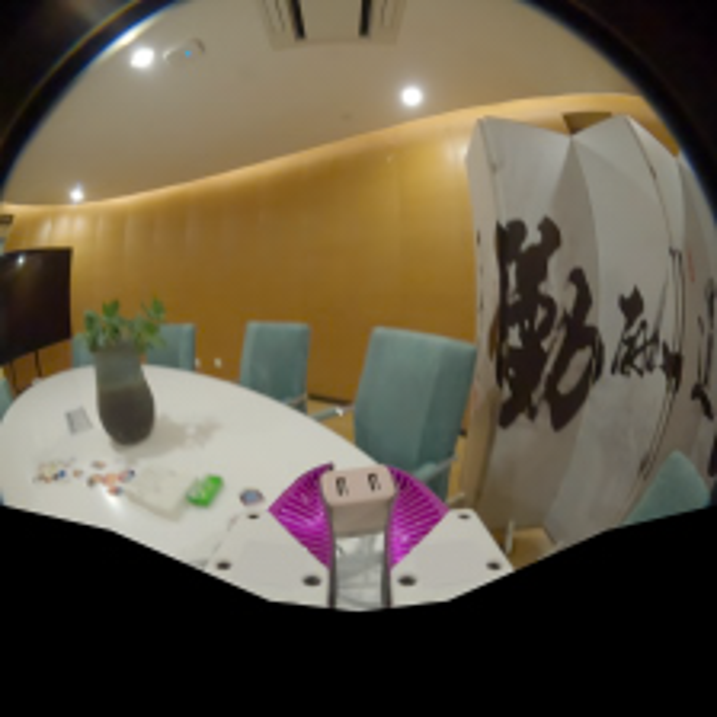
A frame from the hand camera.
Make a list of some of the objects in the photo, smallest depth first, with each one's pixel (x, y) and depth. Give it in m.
- green packet: [203, 491], 0.417 m
- teal chair: [414, 388], 0.953 m
- teal chair: [276, 356], 1.477 m
- teal chair: [177, 350], 1.635 m

